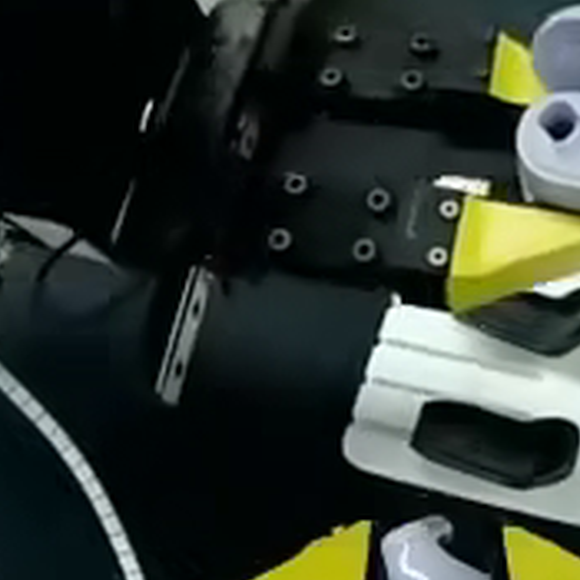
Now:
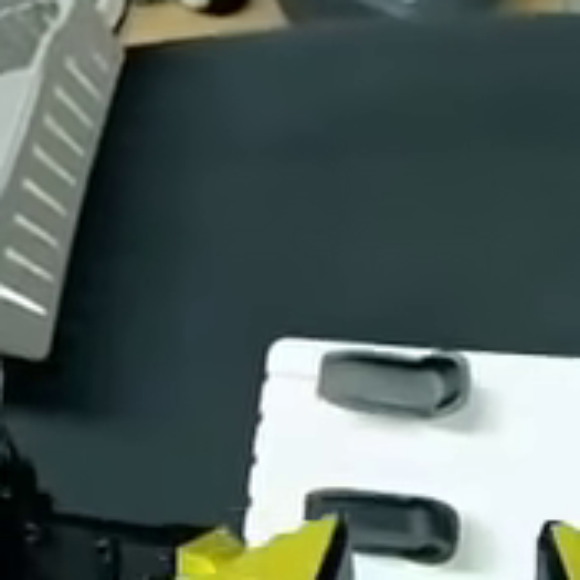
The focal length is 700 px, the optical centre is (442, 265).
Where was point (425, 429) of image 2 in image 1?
hidden
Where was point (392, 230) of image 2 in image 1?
hidden
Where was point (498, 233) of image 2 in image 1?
out of view
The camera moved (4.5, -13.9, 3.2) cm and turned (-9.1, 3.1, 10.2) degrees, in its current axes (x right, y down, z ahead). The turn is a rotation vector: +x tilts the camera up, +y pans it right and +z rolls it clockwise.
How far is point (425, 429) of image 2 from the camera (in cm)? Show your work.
In image 1: hidden, so can't triangulate
Depth ≈ 30.2 cm
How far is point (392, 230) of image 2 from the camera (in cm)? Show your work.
In image 1: hidden, so can't triangulate
Depth ≈ 34.6 cm
